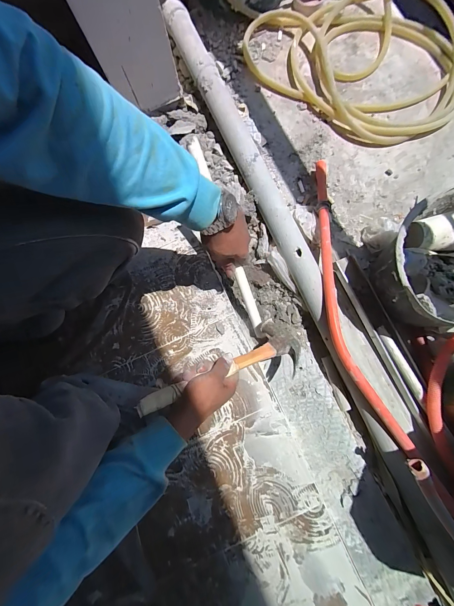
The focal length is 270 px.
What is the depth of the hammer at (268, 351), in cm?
45.2
